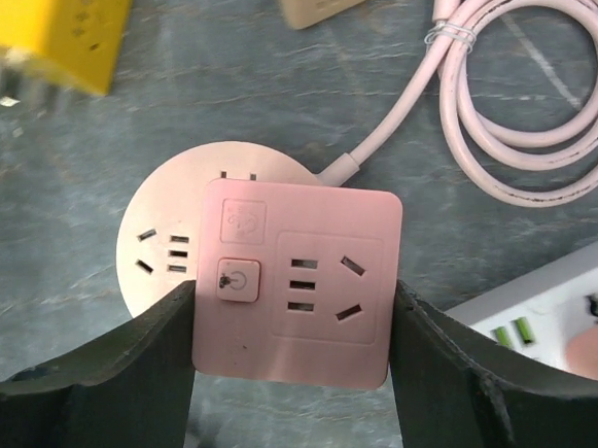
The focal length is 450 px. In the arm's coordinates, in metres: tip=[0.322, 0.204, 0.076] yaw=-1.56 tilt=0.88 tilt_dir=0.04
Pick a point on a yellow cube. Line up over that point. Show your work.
Yellow cube: at (54, 31)
Going straight down, the gripper lands at: (293, 289)
Gap right in the image ≈ -0.090 m
Gap up in the image ≈ 0.095 m
Image right, in the arm's axes = (cos(yaw), sin(yaw)) = (cos(-1.56), sin(-1.56)) = (0.011, -1.000)
Image up, in the arm's axes = (-sin(yaw), cos(yaw)) = (1.000, 0.011)
Move = gap right × image right + gap up × image up = -0.090 × (0.011, -1.000) + 0.095 × (1.000, 0.011) = (0.094, 0.091) m
New position = tip + move = (0.322, 0.204) + (0.094, 0.091) = (0.416, 0.295) m
Distance to move = √(0.094² + 0.091²) = 0.131 m
Lined up before the move (within 0.02 m)? 0.131 ≥ 0.02, so no
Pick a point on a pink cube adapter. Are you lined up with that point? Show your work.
Pink cube adapter: at (299, 240)
Going straight down, the gripper lands at: (293, 289)
Gap right in the image ≈ 0.003 m
Gap up in the image ≈ 0.017 m
Image right, in the arm's axes = (cos(yaw), sin(yaw)) = (cos(-1.56), sin(-1.56)) = (0.011, -1.000)
Image up, in the arm's axes = (-sin(yaw), cos(yaw)) = (1.000, 0.011)
Move = gap right × image right + gap up × image up = 0.003 × (0.011, -1.000) + 0.017 × (1.000, 0.011) = (0.017, -0.003) m
New position = tip + move = (0.322, 0.204) + (0.017, -0.003) = (0.339, 0.201) m
Distance to move = √(0.017² + (-0.003)²) = 0.017 m
Lined up (within 0.02 m)? 0.017 < 0.02, so yes
